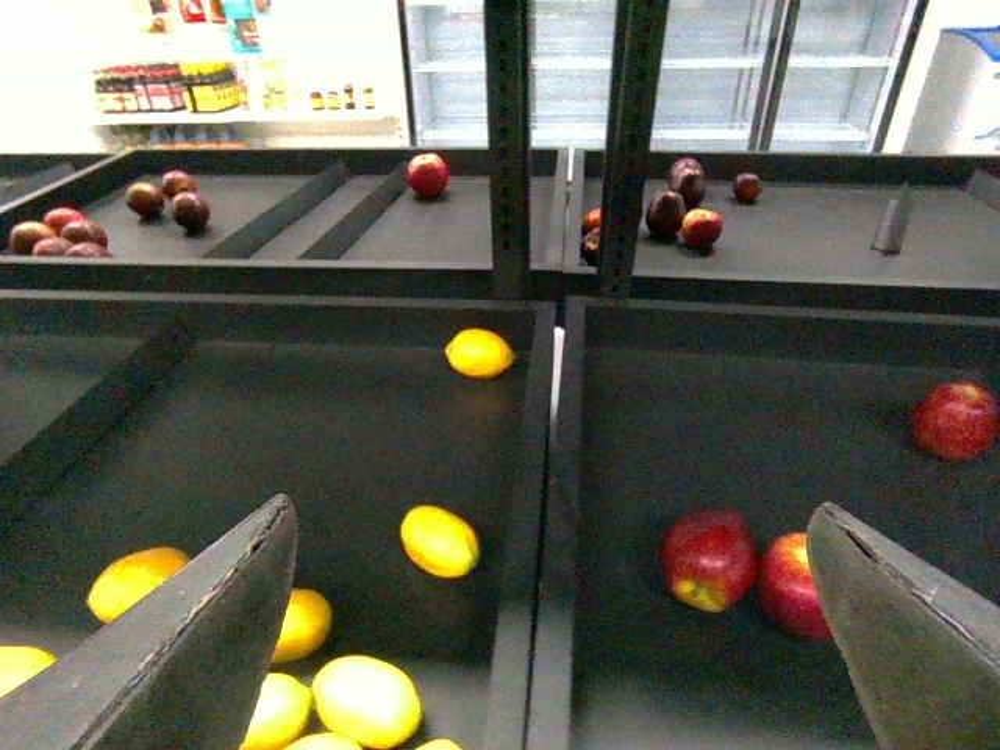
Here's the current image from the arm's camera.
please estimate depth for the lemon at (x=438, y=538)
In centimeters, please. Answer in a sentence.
In camera coordinates, the lemon at (x=438, y=538) has a depth of 55.0 centimeters.
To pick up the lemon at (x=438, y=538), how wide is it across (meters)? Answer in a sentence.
For the lemon at (x=438, y=538), the width is 0.078 meters.
